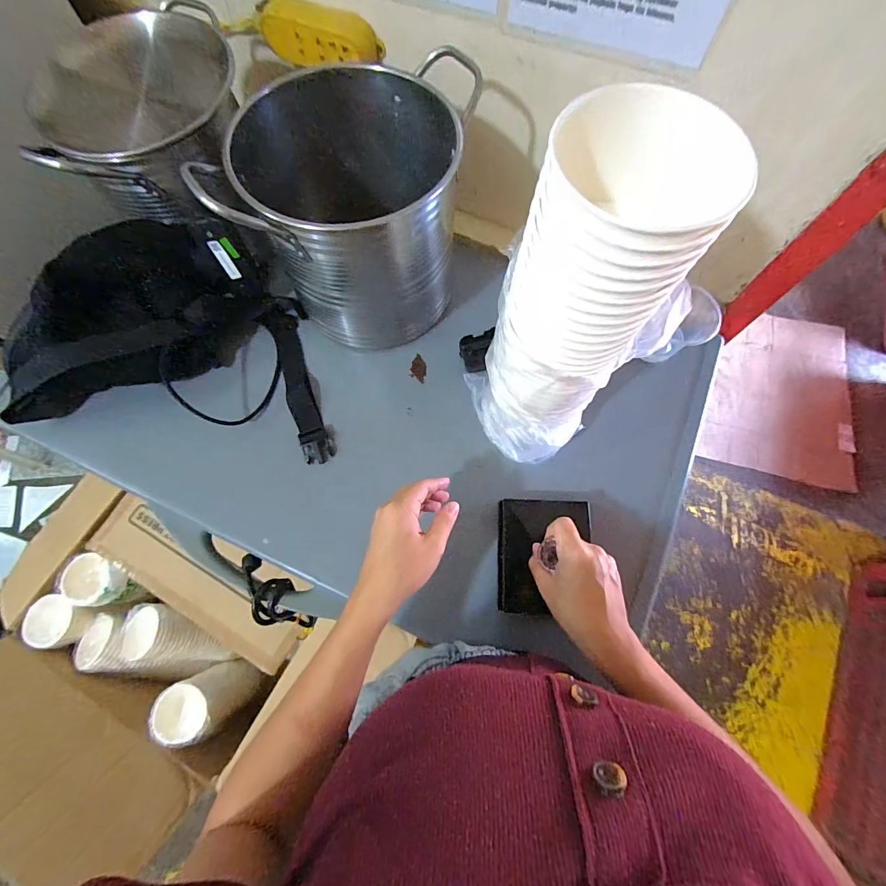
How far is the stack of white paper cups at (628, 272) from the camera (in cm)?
37.0
